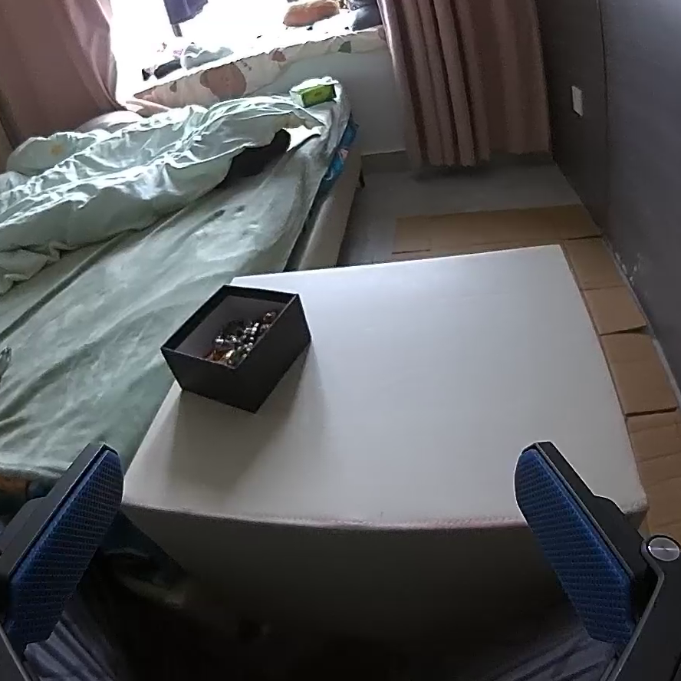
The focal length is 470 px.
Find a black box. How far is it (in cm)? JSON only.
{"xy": [244, 386], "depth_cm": 41.5}
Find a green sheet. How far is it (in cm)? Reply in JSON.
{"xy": [87, 327], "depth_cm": 64.8}
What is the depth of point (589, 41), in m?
0.99
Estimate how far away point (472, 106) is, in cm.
161.4
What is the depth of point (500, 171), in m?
1.76
